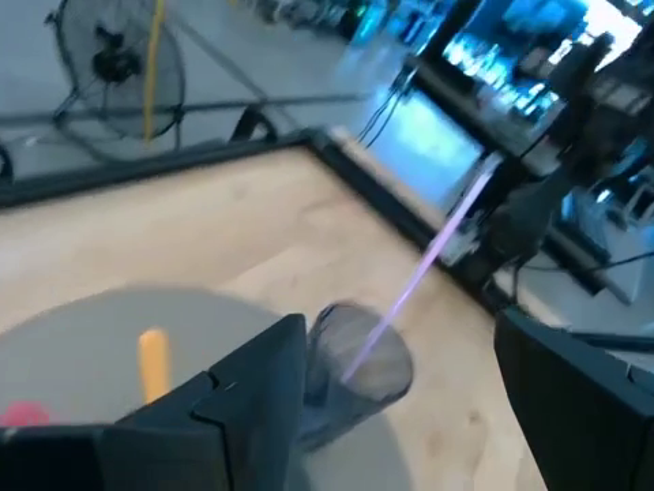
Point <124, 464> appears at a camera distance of 1.5 inches.
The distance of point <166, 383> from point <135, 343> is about 4.3 inches.
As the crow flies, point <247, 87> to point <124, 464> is 126.6 inches.
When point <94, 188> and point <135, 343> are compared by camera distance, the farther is point <94, 188>.
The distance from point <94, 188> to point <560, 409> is 19.7 inches.
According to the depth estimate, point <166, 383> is 11.5 inches from the camera.
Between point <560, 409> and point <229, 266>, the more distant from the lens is point <229, 266>.
